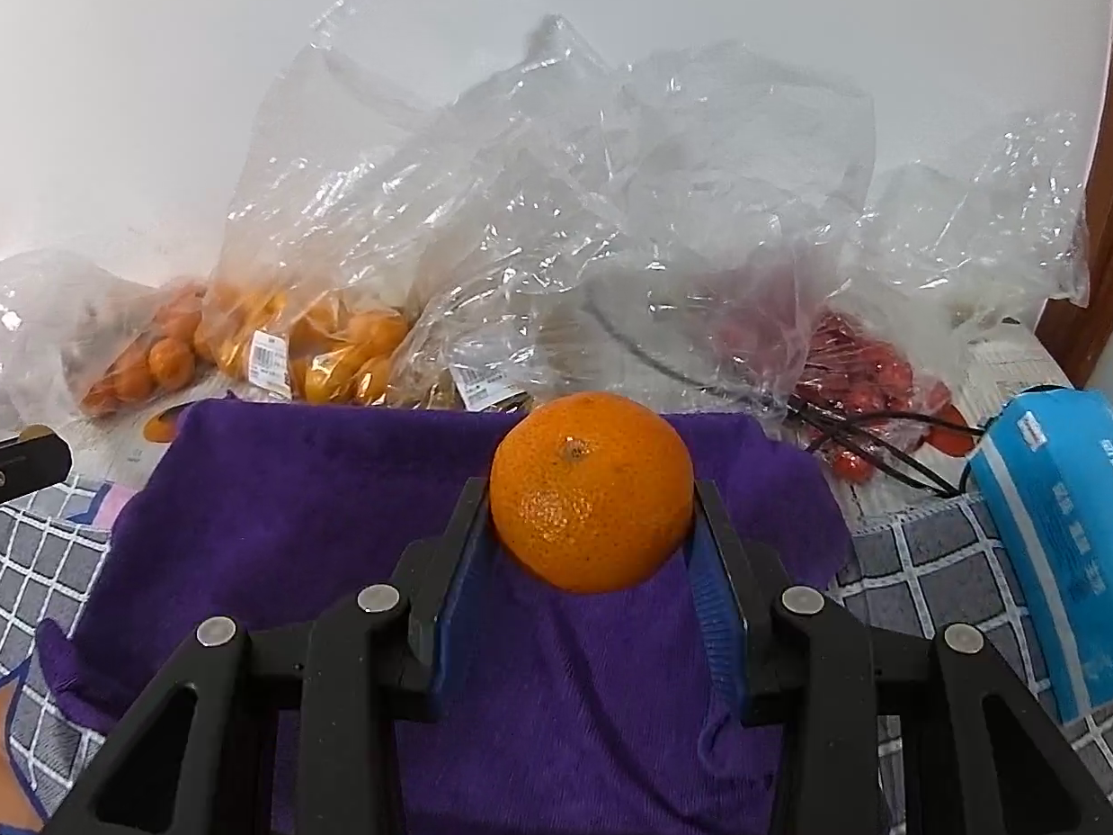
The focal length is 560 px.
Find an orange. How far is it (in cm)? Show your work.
Location: (592, 479)
Opposite edges: (490, 492), (692, 492)
Apparent size = 692 - 490 = 202 px
Physical size ≈ 3.9 cm
Depth = focal length × physical size / apparent size = 560 × 3.9 / 202 = 10.8 cm
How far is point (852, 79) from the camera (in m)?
0.299
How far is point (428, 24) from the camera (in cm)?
29.0
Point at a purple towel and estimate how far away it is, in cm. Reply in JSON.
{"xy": [587, 767], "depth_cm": 16.6}
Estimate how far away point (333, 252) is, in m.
0.313
